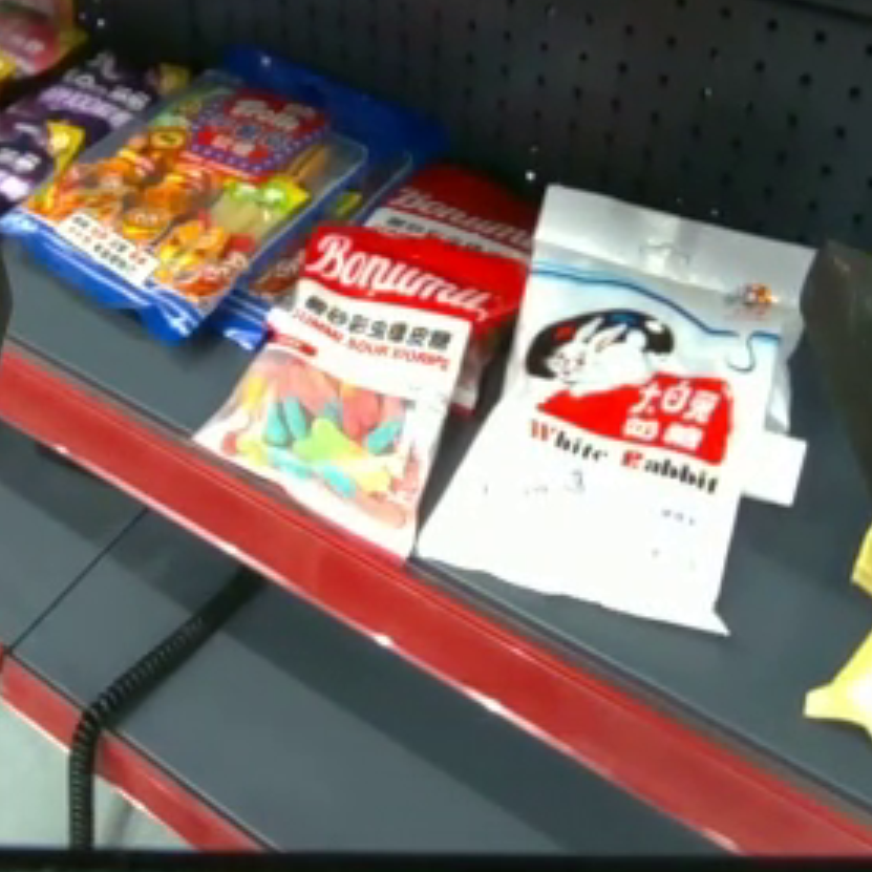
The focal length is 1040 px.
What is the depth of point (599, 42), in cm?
61.2
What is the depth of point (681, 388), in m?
0.507
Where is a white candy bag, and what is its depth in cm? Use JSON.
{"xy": [587, 508], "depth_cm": 48.6}
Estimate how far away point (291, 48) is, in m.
0.749
